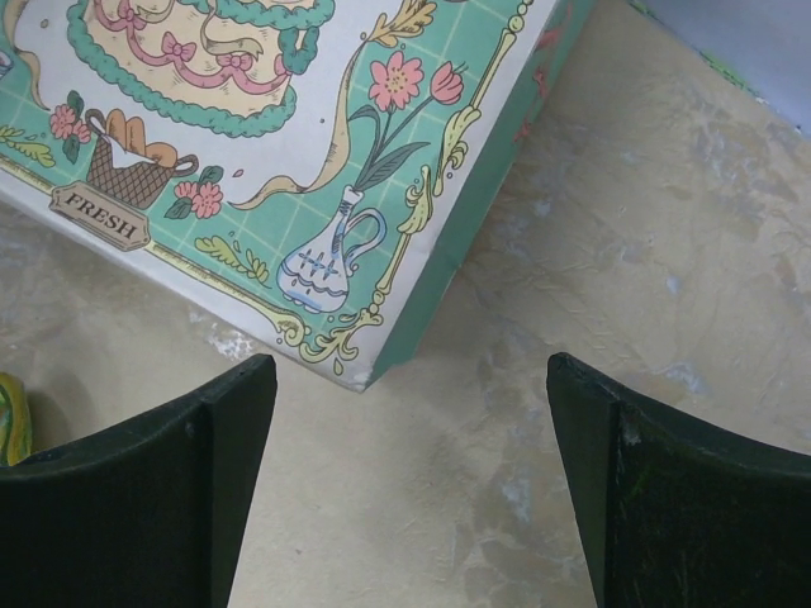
the handle near column 373, row 214 distance from lens:
142 mm
left or right the handle near column 373, row 214:
left
